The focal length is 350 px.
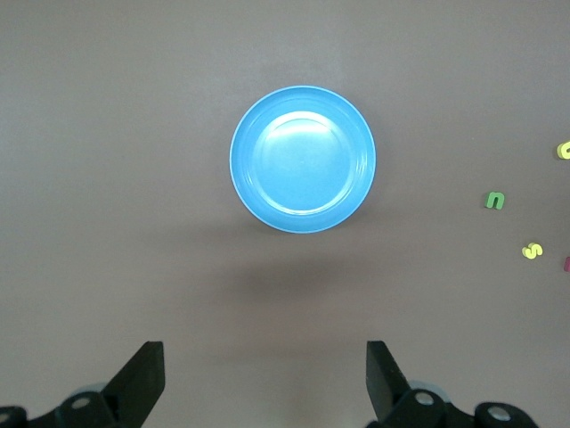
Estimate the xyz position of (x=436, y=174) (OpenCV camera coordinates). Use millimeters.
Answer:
(215, -63, 495)

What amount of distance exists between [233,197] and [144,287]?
0.20 metres

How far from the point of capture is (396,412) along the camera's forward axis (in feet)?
0.33

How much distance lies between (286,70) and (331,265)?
0.28 metres

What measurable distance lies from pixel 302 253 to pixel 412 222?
0.557ft

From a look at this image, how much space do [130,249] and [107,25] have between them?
1.009 ft

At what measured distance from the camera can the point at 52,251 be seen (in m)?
0.51

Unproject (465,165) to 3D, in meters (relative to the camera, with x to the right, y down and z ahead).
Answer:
(0.255, -0.075, 0.493)

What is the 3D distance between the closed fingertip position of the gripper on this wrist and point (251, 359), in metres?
0.42

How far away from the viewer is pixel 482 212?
1.664ft

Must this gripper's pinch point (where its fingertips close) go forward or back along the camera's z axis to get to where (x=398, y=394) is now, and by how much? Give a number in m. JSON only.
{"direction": "back", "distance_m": 0.051}

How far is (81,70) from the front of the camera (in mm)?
463

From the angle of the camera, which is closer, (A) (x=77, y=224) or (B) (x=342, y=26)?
(B) (x=342, y=26)

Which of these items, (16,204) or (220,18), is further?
(16,204)

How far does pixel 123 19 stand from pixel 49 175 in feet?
0.79

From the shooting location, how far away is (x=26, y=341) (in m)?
0.54

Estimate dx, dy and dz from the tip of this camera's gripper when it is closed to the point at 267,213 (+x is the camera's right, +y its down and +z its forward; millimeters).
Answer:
(-18, -68, 323)

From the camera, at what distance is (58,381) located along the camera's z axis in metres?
0.56

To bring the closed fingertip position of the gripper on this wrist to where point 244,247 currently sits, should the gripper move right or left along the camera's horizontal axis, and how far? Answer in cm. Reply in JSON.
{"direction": "left", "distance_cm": 5.4}

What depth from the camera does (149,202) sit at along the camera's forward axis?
500 millimetres

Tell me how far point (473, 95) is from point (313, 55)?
0.23m

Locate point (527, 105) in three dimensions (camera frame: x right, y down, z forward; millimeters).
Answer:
(335, -157, 478)

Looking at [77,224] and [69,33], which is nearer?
[69,33]

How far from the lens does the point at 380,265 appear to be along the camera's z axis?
20.54 inches

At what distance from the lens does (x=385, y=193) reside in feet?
1.64
